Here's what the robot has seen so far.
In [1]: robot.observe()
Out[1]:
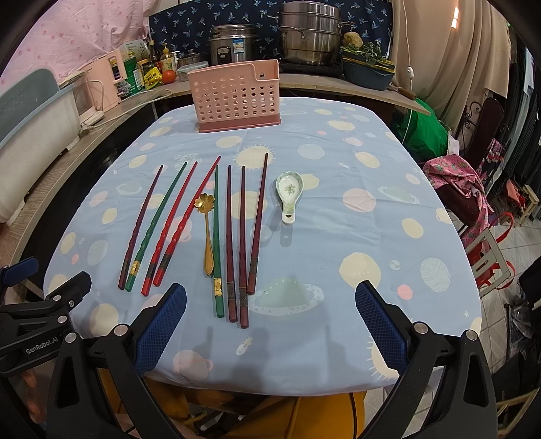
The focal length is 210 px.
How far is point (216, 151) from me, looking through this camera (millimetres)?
About 361 mm
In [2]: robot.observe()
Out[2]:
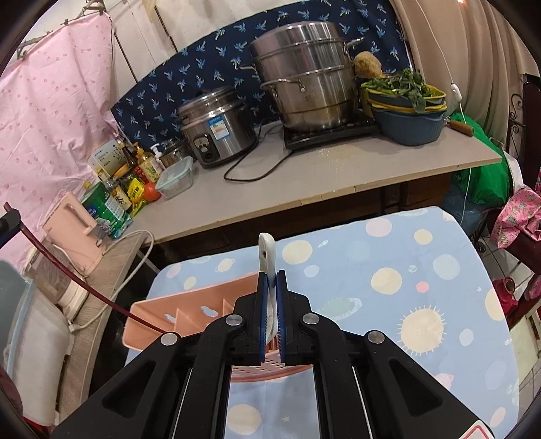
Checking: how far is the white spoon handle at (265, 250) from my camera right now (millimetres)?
About 114 mm
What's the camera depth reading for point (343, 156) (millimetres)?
About 491 mm
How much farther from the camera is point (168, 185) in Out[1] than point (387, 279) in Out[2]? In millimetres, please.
43 mm
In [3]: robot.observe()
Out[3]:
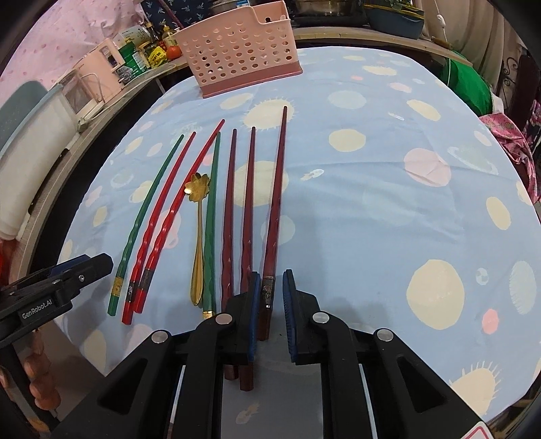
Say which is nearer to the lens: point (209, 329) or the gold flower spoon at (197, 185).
Point (209, 329)
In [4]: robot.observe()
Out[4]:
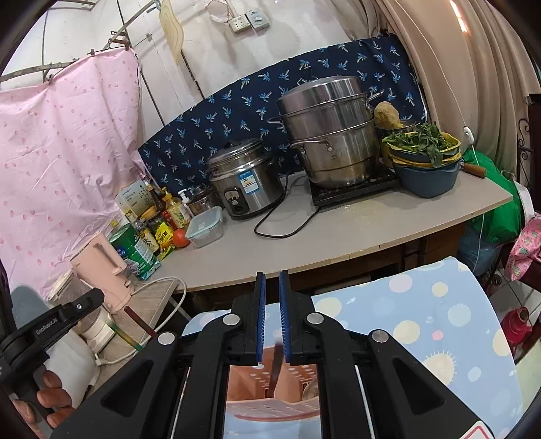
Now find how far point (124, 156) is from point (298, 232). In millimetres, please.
About 958 mm
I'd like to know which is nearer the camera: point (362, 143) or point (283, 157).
Point (362, 143)
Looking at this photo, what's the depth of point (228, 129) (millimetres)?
About 879 mm
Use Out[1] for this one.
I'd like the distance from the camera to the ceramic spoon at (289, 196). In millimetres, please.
About 276 mm
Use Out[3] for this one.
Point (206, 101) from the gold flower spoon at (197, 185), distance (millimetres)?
About 219 mm
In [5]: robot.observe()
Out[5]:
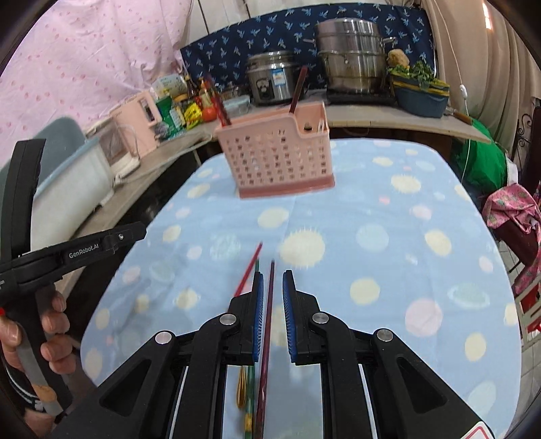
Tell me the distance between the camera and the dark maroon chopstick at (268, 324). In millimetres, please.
About 218 mm
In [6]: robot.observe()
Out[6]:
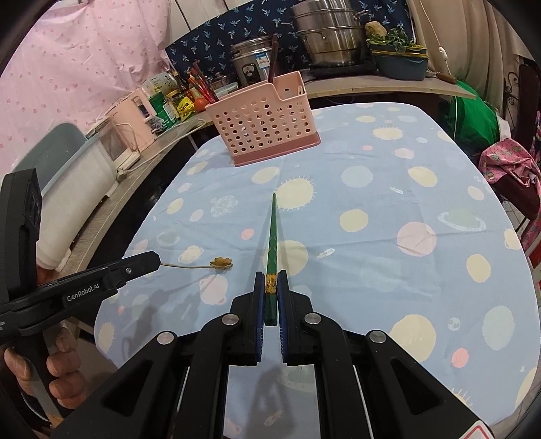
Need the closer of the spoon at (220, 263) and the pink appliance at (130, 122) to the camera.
The spoon
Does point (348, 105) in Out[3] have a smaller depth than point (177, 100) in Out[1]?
Yes
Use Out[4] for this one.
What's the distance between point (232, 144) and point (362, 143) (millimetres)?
About 497 mm
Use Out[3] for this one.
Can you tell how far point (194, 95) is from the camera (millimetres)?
About 348 mm
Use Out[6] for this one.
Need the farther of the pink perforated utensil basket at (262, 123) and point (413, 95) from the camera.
Point (413, 95)
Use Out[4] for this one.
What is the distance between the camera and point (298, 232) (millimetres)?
About 589 mm
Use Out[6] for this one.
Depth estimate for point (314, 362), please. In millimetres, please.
About 63 mm
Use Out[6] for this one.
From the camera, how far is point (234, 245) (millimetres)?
About 281 mm
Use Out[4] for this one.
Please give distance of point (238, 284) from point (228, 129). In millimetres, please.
About 698 mm
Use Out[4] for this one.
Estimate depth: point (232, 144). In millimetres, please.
About 780 mm
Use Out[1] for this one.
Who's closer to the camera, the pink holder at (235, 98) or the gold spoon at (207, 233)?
The gold spoon
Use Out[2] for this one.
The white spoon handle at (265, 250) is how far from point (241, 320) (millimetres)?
About 47 mm
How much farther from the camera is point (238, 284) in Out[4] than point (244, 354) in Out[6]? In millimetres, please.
493 mm
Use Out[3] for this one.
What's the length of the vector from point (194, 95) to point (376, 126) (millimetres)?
About 359 mm
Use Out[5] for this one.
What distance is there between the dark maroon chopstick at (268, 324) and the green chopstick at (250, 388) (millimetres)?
About 78 mm
